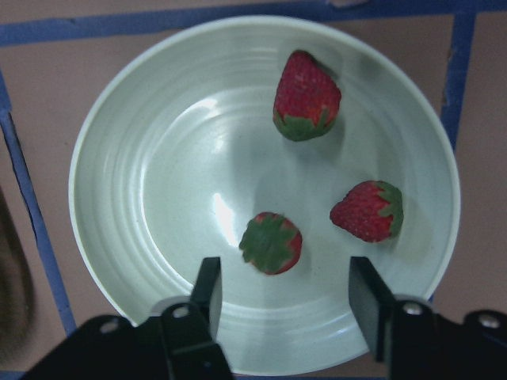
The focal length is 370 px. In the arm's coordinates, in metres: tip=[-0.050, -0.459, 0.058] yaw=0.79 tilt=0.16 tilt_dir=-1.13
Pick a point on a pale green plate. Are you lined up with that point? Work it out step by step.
Pale green plate: pixel (120, 182)
Where the gripper would land: (286, 229)
Error right in the picture ≈ -0.088 m
Error up in the picture ≈ 0.029 m
Picture right, in the arm's axes = (cos(yaw), sin(yaw)) = (cos(0.79), sin(0.79)) = (0.704, 0.710)
Picture up, in the arm's axes = (-sin(yaw), cos(yaw)) = (-0.710, 0.704)
Move = error right × picture right + error up × picture up = -0.088 × (0.704, 0.710) + 0.029 × (-0.710, 0.704) = (-0.083, -0.042) m
New position = tip + move = (-0.050, -0.459) + (-0.083, -0.042) = (-0.133, -0.501) m
Distance to move = √((-0.083)² + (-0.042)²) = 0.093 m
Lined up (within 0.02 m)? 0.093 ≥ 0.02, so no
